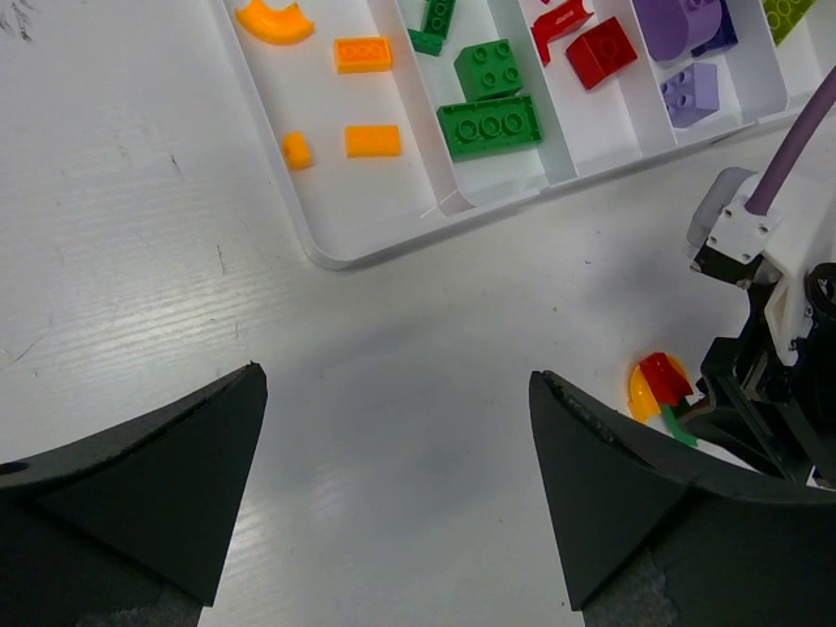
Question: If the robot collected items in top-down order as shown in the photo, which of the green brick at 500,124 or the curved orange lego at 271,25 would be collected earlier?
Answer: the curved orange lego

Question: Nudging the curved orange lego at 271,25 sideways with fingers on its left side in the camera's view: away from the gripper or toward the gripper?
Answer: toward the gripper

Question: If I put my fingers on the left side of the green brick at 500,124, from the camera's view, are they between the green brick at 500,124 and the curved orange lego at 271,25?
Answer: yes

Question: Which word wrongly describes where the green brick at 500,124 is relative to the orange brick at 363,52, right or left?
Answer: left

Question: If the picture loses rows of pixels from its top, does the green brick at 500,124 outlast the curved orange lego at 271,25?
Answer: yes

